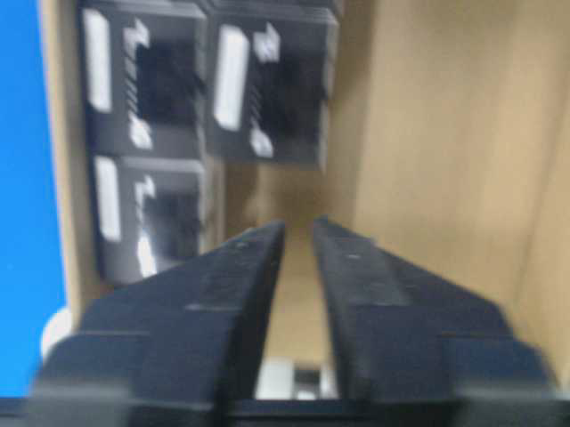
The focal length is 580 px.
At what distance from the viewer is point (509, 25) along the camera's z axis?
0.256m

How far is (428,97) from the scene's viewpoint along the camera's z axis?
0.891 feet

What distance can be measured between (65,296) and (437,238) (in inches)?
8.29

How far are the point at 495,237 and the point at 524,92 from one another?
7.4 centimetres

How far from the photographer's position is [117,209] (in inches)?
9.94

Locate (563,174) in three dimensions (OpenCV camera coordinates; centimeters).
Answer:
(13.2, -2.2, 27.2)

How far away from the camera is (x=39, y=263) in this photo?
1.065 ft

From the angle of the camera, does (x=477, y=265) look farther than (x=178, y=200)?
Yes

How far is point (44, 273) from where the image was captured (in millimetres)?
327

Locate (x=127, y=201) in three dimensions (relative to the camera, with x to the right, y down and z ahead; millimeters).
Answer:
(-66, -9, 251)

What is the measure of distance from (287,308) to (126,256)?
99mm

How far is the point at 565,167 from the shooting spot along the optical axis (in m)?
0.270

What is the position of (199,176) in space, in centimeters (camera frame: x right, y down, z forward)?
(-3.4, -1.9, 24.4)

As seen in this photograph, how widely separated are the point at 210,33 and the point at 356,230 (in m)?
0.130

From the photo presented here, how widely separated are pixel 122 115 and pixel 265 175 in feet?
0.274

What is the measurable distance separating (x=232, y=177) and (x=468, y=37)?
0.423 feet

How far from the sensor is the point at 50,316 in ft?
1.108

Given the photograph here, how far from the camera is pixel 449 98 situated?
10.67 inches

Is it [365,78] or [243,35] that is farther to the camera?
[365,78]

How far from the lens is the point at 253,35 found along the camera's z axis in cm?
21.9
